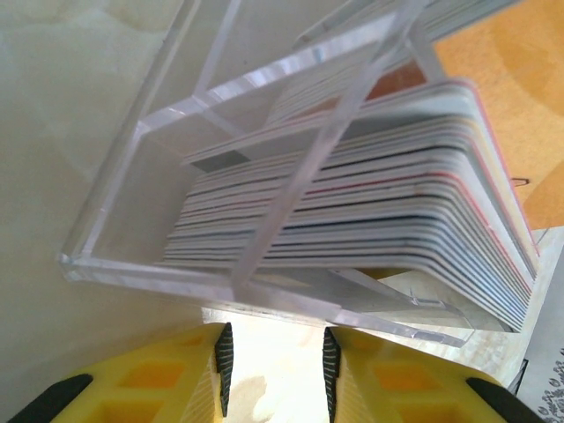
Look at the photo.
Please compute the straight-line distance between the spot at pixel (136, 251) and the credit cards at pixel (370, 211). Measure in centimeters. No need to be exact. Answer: 6 cm
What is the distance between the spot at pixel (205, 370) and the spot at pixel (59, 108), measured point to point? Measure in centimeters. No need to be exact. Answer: 6 cm
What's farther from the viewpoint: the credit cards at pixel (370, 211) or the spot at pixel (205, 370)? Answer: the spot at pixel (205, 370)
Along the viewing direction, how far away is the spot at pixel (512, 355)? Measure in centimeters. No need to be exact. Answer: 48 cm
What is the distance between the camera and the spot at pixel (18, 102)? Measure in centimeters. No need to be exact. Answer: 6 cm
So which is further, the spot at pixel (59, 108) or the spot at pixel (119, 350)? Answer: the spot at pixel (119, 350)
